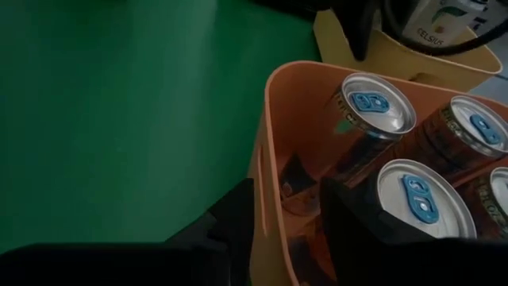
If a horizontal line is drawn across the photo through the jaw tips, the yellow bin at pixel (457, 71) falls above it.
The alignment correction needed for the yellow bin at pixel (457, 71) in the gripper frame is 8.4 inches right and 1.2 inches up.
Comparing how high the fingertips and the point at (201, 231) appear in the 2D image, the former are higher.
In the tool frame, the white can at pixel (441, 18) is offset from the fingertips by 7.6 inches right, 3.4 inches up and 8.6 inches forward.
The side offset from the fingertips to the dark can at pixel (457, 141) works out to 4.7 inches right.
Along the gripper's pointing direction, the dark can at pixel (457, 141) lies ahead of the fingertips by 2.4 inches.
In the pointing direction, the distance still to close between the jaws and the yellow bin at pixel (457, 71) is 7.9 inches.
